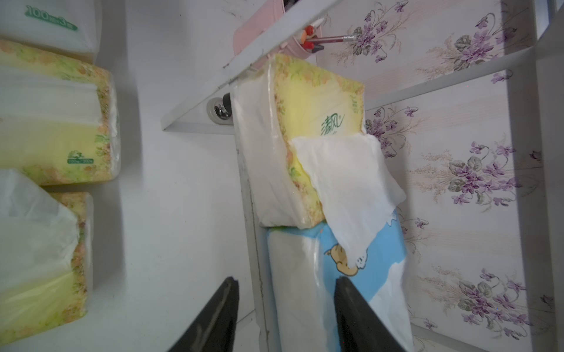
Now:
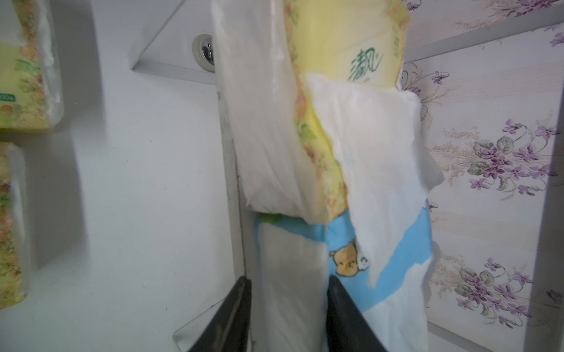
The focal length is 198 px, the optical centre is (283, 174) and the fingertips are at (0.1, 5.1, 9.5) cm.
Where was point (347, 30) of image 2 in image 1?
[316, 107]
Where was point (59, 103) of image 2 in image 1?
[118, 161]
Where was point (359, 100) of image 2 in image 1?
[330, 147]
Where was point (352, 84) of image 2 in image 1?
[324, 138]
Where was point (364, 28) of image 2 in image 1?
[328, 103]
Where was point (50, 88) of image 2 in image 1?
[114, 151]
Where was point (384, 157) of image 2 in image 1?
[353, 183]
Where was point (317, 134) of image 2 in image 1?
[301, 172]
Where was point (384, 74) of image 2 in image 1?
[348, 126]
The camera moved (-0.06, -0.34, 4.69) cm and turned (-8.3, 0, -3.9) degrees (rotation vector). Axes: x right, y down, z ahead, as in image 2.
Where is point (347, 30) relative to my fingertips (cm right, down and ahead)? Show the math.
Same point in image 1: (316, 107)
Lens distortion: small
Without the rotation = (316, 107) rotated by (8.3, 0, 3.9) degrees = (324, 76)
Shift in y = 76 - 30 = 46 px
Pixels from centre = 76 - 174 = -98 px
Depth = (focal length × move down - pixels from centre × move ahead) / shift = (198 × (-0.34) - (-98) × 4.69) / 46 = (-67.32 - (-459.62)) / 46 = 392.3 / 46 = 8.5 cm
Right of the camera ≈ 2.7 cm
Down from the camera ≈ -5.8 cm
From the fingertips = (right, down, depth) - fingertips = (2.7, -5.8, 8.5) - (0.1, 5.1, 9.5) = (2.6, -10.9, -1.0) cm
Would the fingertips close on that exact spot? no
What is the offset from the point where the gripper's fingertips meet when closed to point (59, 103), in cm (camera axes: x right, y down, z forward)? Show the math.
Same point in image 1: (118, 161)
Lens distortion: small
Without the rotation = (118, 161) rotated by (8.3, 0, 3.9) degrees = (116, 120)
Shift in x = 116 - 59 = 57 px
Pixels from centre = 116 - 283 = -167 px
Depth = (focal length × move right - pixels from centre × move ahead) / shift = (198 × (-0.06) - (-167) × 4.69) / 57 = (-11.88 - (-783.23)) / 57 = 771.35 / 57 = 13.5 cm
Right of the camera ≈ -15.4 cm
Down from the camera ≈ -4.5 cm
From the fingertips = (right, down, depth) - fingertips = (-15.4, -4.5, 13.5) - (0.1, 5.1, 9.5) = (-15.5, -9.6, 4.0) cm
Would the fingertips close on that exact spot? no
